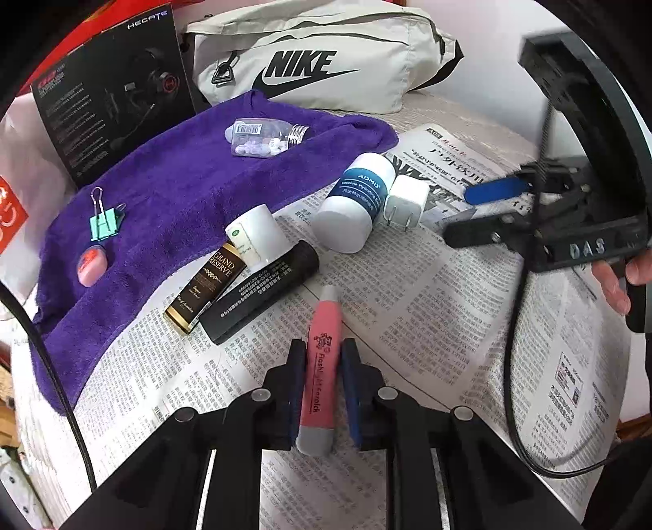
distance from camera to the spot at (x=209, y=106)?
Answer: Roughly 29.2 centimeters from the viewpoint.
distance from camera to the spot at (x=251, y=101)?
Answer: Roughly 25.5 centimeters from the viewpoint.
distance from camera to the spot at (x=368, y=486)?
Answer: Roughly 8.6 centimeters from the viewpoint.
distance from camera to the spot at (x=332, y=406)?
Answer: Roughly 10.2 centimeters from the viewpoint.
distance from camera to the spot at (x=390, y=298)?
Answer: Roughly 14.2 centimeters from the viewpoint.
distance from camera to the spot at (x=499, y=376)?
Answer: Roughly 10.7 centimeters from the viewpoint.
